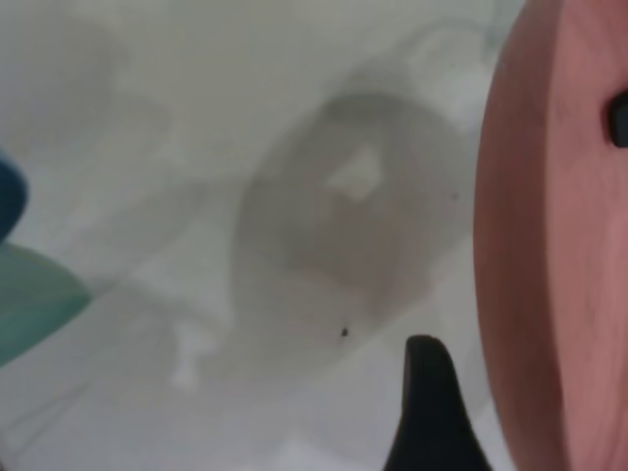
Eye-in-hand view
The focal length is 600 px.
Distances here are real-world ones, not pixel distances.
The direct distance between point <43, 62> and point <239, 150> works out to 10.2 centimetres.
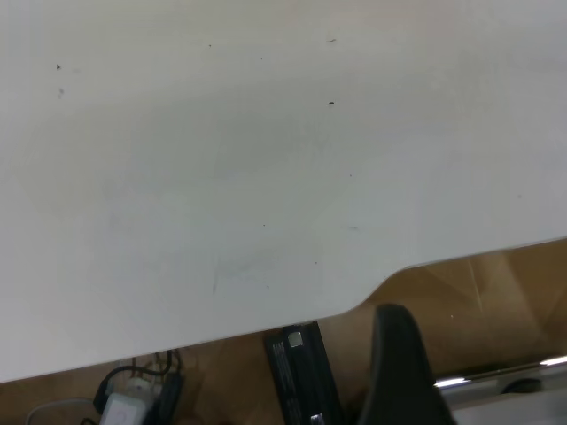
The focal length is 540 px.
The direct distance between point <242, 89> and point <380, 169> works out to 12.5 centimetres.
